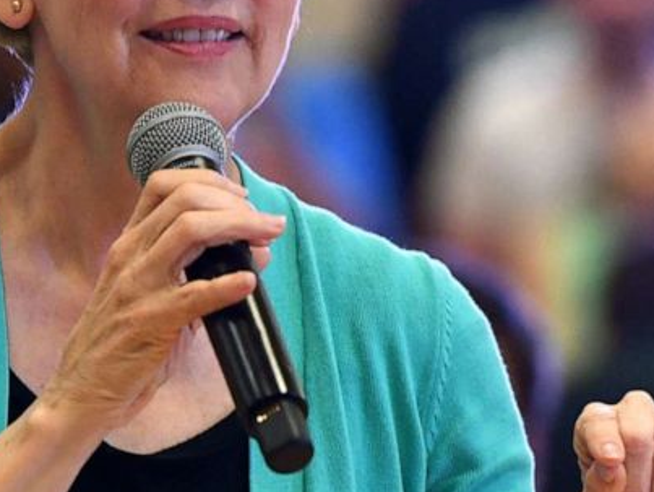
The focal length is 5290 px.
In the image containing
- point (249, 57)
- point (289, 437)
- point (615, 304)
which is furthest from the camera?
point (615, 304)

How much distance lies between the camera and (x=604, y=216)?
1090cm

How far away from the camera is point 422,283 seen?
4.19m

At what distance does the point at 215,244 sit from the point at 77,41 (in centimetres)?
55

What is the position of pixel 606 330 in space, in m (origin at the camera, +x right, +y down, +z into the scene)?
(0.49, 0.15, 9.34)

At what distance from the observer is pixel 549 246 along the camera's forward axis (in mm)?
11085

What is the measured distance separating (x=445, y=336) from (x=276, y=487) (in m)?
0.27

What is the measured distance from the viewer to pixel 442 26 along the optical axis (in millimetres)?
13588

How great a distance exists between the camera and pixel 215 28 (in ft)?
12.7

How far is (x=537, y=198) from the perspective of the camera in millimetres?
11686

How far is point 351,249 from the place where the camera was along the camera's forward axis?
4193 millimetres

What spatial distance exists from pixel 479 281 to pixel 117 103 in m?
2.84

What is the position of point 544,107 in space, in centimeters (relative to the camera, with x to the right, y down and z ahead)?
(49, -31, 1189)

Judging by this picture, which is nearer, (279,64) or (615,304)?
(279,64)

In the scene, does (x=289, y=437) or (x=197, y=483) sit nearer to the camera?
(x=289, y=437)

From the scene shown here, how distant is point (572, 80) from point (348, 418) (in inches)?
313

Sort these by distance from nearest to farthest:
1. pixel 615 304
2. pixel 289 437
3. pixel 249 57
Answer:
pixel 289 437, pixel 249 57, pixel 615 304

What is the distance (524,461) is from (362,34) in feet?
39.1

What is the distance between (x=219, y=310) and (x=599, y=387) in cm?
526

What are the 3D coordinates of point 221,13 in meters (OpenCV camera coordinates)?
(-0.08, -0.17, 3.86)

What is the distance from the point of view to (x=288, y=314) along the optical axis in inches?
161

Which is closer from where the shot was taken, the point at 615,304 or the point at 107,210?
the point at 107,210

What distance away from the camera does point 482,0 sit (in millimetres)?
13465
